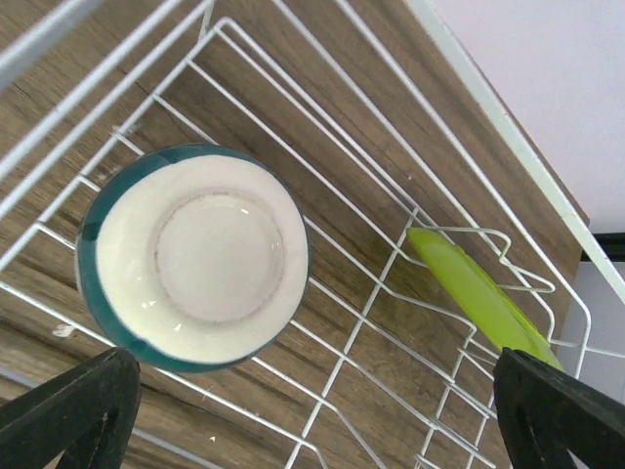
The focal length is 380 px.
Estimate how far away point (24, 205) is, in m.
0.189
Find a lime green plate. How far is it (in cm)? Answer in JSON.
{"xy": [470, 285], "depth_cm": 21.5}
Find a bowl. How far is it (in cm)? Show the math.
Location: (193, 259)
Edges: (98, 322), (288, 195)
Size in the image = sqrt((288 - 98)^2 + (322 - 195)^2) = 229 px
Physical size ≈ 9.7 cm
Depth = focal length * physical size / size in the image = 380 * 9.7 / 229 = 16.1 cm
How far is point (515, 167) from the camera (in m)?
0.424
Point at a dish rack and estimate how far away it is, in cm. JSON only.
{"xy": [35, 41], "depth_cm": 9.9}
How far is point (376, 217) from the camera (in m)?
0.311
